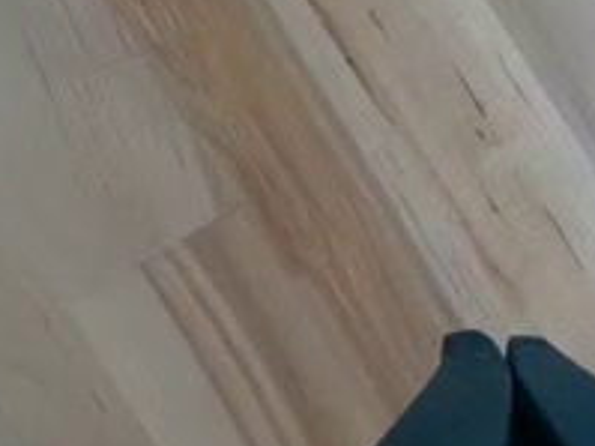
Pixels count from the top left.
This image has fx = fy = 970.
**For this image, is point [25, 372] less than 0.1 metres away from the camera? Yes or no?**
no

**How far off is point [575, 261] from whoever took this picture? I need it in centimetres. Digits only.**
24.9

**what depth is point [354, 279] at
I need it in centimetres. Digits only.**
23.1

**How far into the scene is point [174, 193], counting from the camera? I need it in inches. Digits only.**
8.8

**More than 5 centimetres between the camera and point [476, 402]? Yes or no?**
yes

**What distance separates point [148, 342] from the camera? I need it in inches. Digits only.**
8.5

